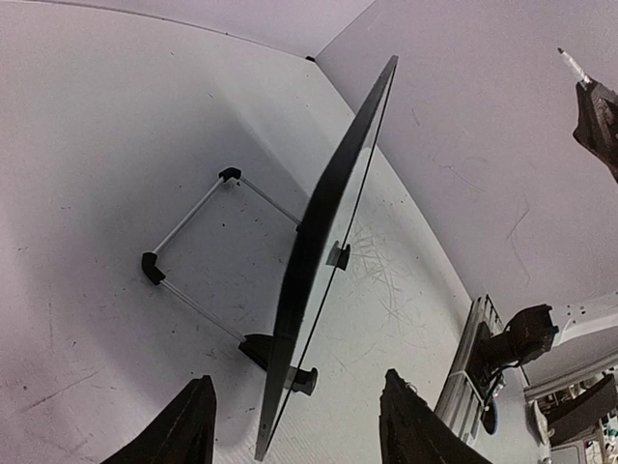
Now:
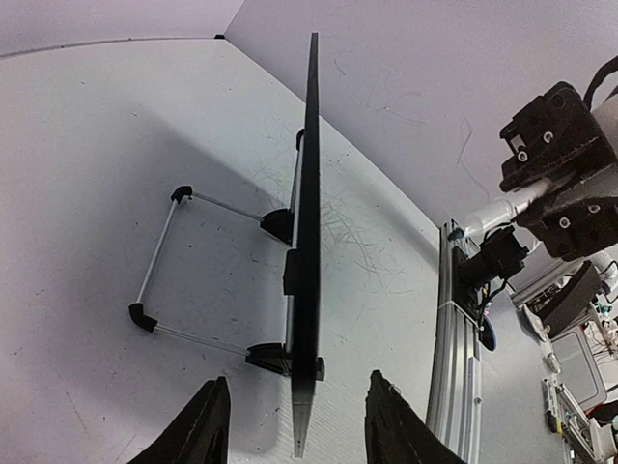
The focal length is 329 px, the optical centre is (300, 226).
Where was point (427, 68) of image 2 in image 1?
[498, 136]
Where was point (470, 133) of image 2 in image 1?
[526, 212]
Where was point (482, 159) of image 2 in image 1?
[531, 241]
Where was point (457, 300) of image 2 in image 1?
[470, 372]
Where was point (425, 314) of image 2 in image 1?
[434, 375]
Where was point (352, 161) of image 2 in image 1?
[405, 209]
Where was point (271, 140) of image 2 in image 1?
hidden
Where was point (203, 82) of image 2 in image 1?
[283, 91]
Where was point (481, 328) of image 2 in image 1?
[486, 408]
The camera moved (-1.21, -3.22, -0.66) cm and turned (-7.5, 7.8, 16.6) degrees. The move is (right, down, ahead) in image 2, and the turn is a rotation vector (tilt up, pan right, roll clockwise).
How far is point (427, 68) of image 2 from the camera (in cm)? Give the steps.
Same point in image 1: (498, 136)
Lens distortion: too large to triangulate
Depth by eye ~ 62.3 cm
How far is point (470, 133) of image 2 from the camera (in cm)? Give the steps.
Same point in image 1: (526, 212)
Lens distortion: too large to triangulate
Depth by eye ~ 65.0 cm
